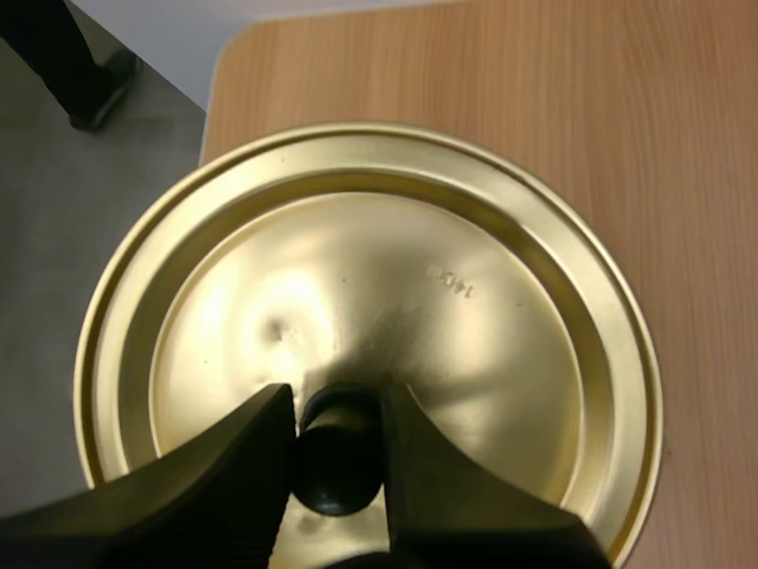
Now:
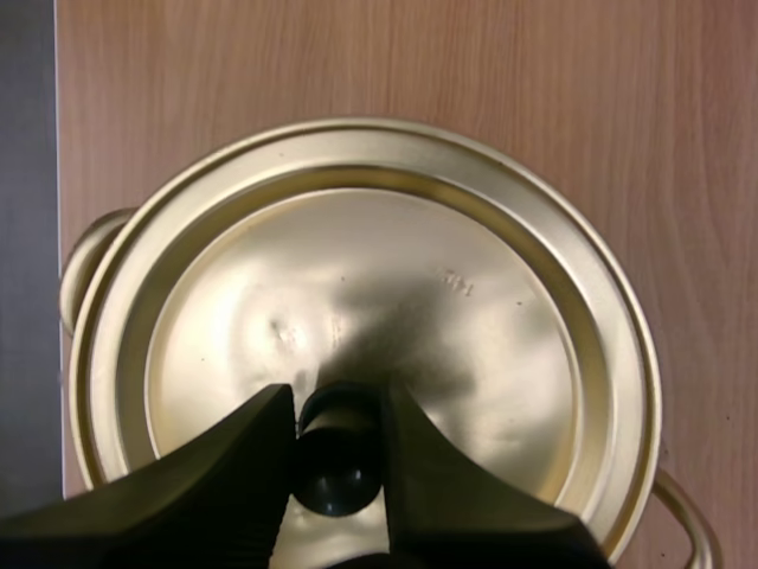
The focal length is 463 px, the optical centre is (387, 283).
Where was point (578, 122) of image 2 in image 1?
hidden
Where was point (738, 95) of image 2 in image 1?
[620, 243]
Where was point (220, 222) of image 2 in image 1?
moved
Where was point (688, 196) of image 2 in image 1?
hidden
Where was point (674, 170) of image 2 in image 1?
hidden
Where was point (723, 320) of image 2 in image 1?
hidden
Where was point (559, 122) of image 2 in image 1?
hidden
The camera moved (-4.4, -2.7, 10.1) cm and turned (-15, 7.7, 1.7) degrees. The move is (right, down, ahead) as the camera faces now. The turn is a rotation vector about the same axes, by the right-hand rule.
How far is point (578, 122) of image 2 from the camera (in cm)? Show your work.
Match in image 1: hidden, so can't triangulate
Depth ≈ 20.8 cm
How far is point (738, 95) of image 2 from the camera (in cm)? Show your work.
Match in image 1: (620, 243)
Lens distortion: small
Corrected for the turn = (620, 243) rotated by (15, -7.7, -1.7) degrees = (554, 115)
Shift in x = 554 − 738 = -184 px
Pixels from centre = 554 − 387 = 167 px
Depth = (focal length × move right − pixels from centre × move ahead) / shift = (463 × (-4.4) − 167 × 10.1) / (-184) = (-2037.2 − 1686.7) / (-184) = -3723.9 / (-184) = 20.2 cm
